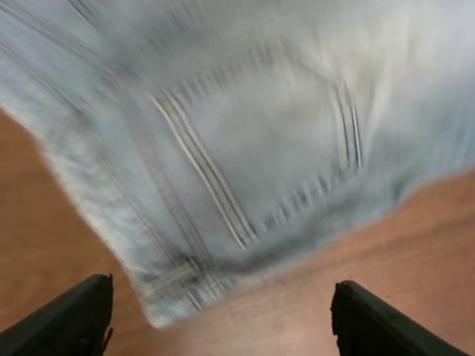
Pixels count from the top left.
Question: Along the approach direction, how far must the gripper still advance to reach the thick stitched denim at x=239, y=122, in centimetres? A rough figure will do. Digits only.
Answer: 19

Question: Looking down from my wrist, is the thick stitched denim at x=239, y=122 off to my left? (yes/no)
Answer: no

